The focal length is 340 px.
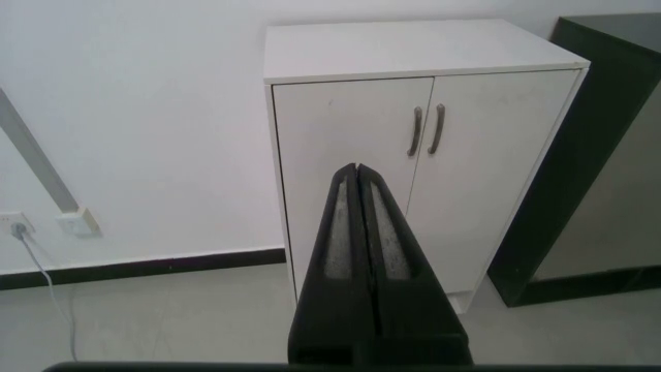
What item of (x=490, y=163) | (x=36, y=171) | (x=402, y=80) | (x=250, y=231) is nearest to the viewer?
(x=402, y=80)

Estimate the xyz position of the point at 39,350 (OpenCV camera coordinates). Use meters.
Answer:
(-0.742, 0.418, 0.869)

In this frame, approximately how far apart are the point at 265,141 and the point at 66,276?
0.741 metres

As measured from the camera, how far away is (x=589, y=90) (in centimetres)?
63.6

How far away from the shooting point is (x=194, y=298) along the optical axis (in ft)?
3.179

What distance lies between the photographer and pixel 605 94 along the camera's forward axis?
1.984 feet

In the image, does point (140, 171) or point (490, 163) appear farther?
point (140, 171)

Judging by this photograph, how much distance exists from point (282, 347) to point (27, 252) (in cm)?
73.4

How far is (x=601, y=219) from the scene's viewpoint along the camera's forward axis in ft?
2.421

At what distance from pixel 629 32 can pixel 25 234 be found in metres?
1.406

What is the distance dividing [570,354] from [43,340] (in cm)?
138.4

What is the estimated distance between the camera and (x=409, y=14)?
652mm

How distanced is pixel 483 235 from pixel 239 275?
692mm

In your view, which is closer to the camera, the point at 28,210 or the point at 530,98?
the point at 530,98

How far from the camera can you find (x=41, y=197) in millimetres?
804

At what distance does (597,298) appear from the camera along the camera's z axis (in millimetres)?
993

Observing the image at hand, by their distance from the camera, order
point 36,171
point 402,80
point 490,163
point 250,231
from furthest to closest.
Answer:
point 250,231 > point 36,171 > point 490,163 > point 402,80

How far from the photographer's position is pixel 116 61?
24.99 inches

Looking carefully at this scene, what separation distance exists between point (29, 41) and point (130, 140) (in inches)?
8.96

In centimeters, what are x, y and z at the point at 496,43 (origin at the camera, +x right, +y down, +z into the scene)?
(27.0, -23.3, 54.4)

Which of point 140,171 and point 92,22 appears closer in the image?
point 92,22

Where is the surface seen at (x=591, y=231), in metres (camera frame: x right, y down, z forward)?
(0.594, 0.099, 0.761)

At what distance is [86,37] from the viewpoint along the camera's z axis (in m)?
0.605
